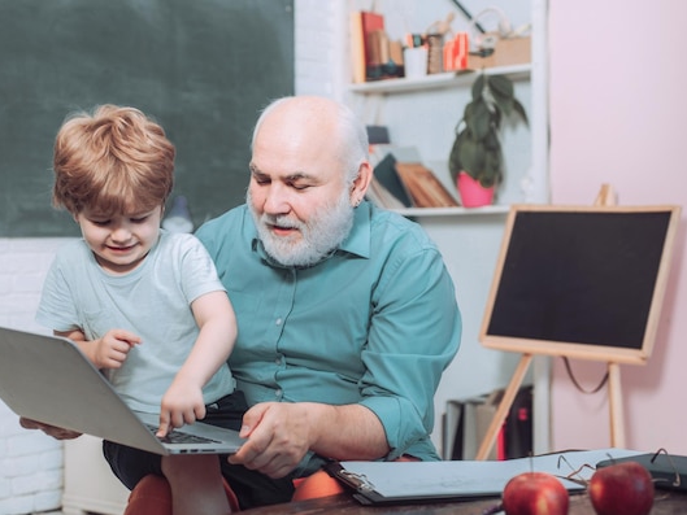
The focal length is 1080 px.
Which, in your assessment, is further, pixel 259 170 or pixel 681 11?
pixel 681 11

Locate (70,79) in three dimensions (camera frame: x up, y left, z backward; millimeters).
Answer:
(660, 1012, -3973)

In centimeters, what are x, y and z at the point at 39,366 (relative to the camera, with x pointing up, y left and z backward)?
(-14, 39, -138)

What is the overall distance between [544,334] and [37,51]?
206 centimetres

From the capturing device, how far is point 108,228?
5.99ft

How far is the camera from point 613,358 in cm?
334

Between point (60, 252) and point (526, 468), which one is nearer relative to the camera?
point (526, 468)

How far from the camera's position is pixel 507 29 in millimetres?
4306

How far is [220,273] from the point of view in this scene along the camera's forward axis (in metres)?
2.23

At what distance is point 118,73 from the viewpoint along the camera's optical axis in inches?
163

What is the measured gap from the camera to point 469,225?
4690mm

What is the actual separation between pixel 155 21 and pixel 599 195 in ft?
6.13

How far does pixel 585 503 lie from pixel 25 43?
304 cm

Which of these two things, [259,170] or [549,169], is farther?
[549,169]

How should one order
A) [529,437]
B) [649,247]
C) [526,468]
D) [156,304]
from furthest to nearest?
[529,437] → [649,247] → [156,304] → [526,468]

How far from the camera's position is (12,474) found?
388 cm

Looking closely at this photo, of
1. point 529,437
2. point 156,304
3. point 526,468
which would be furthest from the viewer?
point 529,437

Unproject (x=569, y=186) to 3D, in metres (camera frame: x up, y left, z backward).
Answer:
(0.25, -0.79, -3.78)

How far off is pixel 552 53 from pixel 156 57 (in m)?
1.54

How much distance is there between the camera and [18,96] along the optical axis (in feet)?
12.5

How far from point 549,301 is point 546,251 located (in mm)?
175

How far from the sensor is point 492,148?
4375mm

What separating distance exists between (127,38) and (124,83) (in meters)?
0.18
